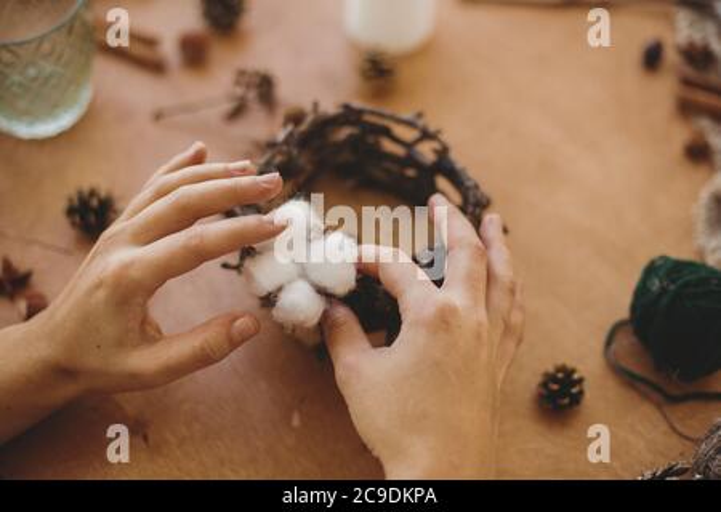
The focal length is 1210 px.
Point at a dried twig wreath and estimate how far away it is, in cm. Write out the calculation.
Location: (366, 165)
Edges: (295, 114), (478, 226)
Size in pixels = sqrt((478 - 295)**2 + (226 - 114)**2) = 215 px
Actual size ~ 13.0 cm
Depth = focal length * actual size / size in pixels = 1210 * 13.0 / 215 = 73.2 cm
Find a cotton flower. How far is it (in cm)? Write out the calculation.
Location: (302, 271)
Edges: (298, 341), (306, 202)
Size in pixels = sqrt((306 - 298)**2 + (341 - 202)**2) = 139 px
Actual size ~ 7.3 cm
Depth = focal length * actual size / size in pixels = 1210 * 7.3 / 139 = 63.5 cm
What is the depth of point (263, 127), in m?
0.811
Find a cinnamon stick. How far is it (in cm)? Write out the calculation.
Location: (135, 55)
Edges: (95, 40), (165, 66)
Size in pixels = sqrt((165 - 95)**2 + (66 - 40)**2) = 75 px
Actual size ~ 5.2 cm
Depth = focal length * actual size / size in pixels = 1210 * 5.2 / 75 = 83.9 cm
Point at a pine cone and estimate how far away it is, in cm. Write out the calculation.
Location: (90, 212)
Edges: (68, 205), (114, 218)
Size in pixels = sqrt((114 - 68)**2 + (218 - 205)**2) = 48 px
Actual size ~ 2.9 cm
Depth = focal length * actual size / size in pixels = 1210 * 2.9 / 48 = 73.1 cm
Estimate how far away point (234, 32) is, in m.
0.873
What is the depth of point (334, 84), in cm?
84.3
